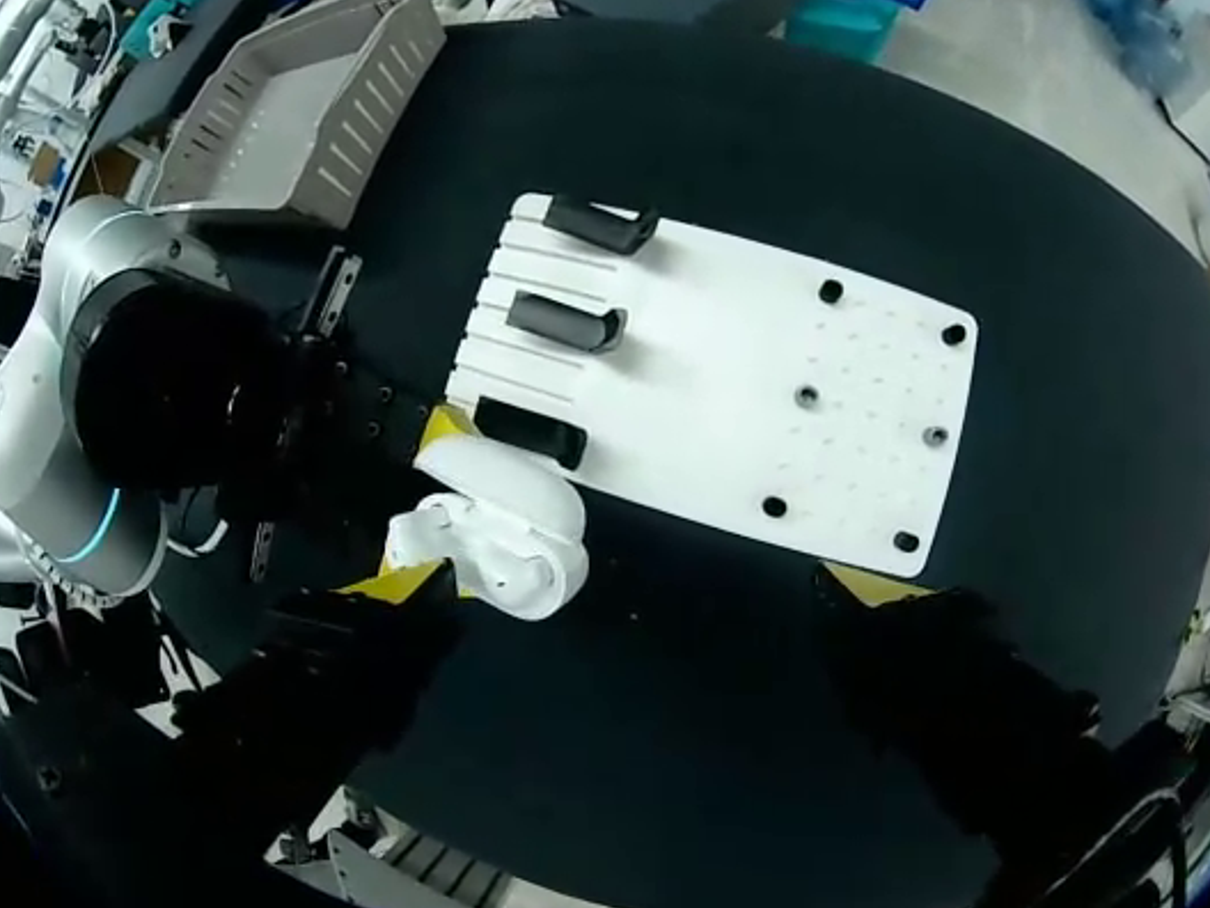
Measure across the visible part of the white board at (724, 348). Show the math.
Actual span ≈ 15.8 cm
Edge pixels: (674, 515), (755, 245)
Span in pixels = √((755 - 674)² + (515 - 245)²) = 282 px
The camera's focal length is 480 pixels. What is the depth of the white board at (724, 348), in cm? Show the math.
Depth = focal length · actual span / span in pixels = 480 · 15.8 / 282 = 26.9 cm
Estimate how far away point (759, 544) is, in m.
0.250
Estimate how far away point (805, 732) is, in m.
0.229
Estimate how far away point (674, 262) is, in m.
0.268
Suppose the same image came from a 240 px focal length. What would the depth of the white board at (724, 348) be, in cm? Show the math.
Depth = focal length · actual span / span in pixels = 240 · 15.8 / 282 = 13.4 cm
